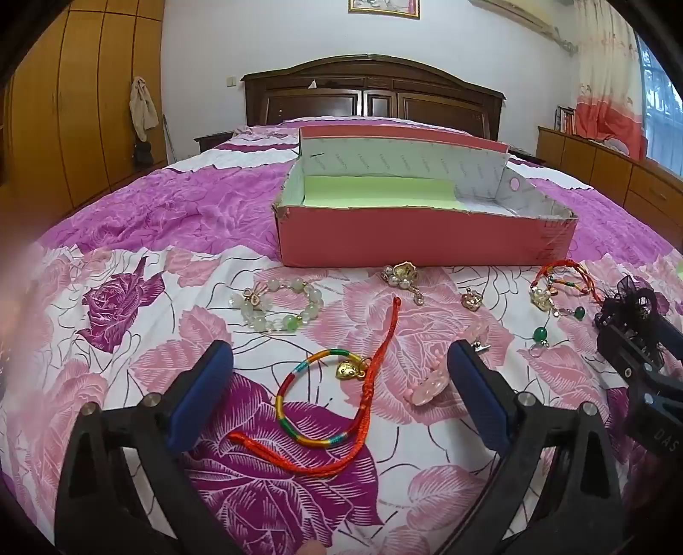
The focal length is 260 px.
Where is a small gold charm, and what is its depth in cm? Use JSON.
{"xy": [347, 370], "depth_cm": 11.5}
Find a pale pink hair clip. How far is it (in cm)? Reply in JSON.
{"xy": [421, 392], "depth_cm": 10.5}
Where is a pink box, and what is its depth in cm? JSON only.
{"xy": [368, 195], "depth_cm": 29.4}
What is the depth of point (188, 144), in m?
1.83
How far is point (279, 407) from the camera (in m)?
0.10
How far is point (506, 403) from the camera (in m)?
0.06
